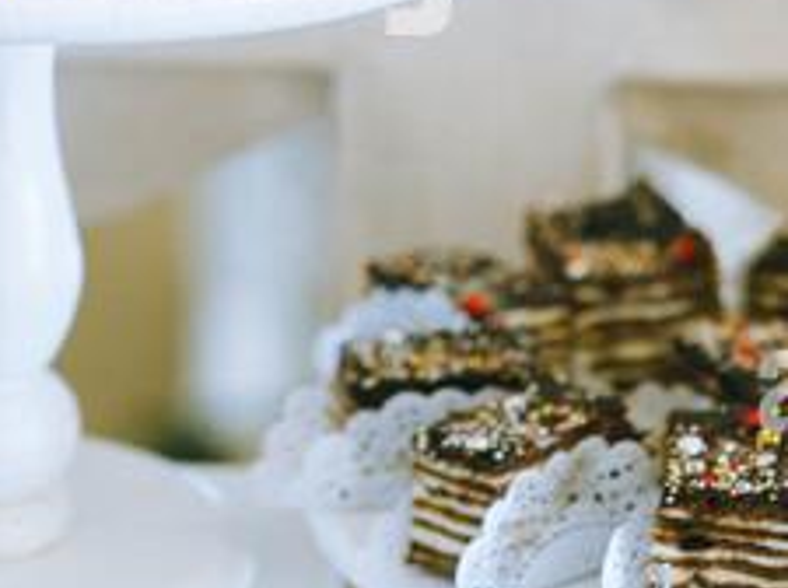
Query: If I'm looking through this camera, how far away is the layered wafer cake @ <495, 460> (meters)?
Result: Roughly 1.21 m.
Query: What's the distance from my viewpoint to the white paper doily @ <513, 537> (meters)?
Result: I'd say 1.20 m.
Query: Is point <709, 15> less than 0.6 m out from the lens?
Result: no
